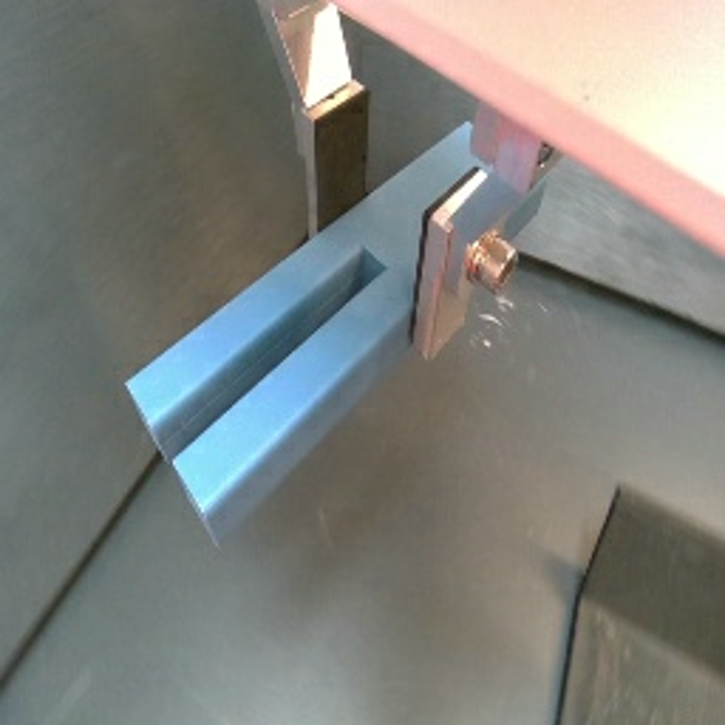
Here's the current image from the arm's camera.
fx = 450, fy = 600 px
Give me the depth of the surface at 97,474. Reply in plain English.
Maybe 213 millimeters.
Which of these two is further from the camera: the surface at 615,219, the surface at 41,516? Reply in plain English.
That would be the surface at 615,219.
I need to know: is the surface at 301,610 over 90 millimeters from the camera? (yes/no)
Yes.
